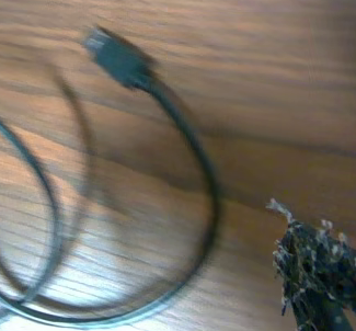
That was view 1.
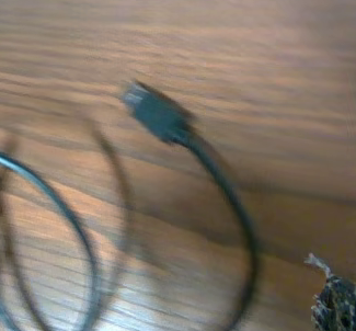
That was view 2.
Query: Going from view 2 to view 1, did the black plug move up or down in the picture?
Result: Up.
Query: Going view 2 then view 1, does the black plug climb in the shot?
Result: Yes.
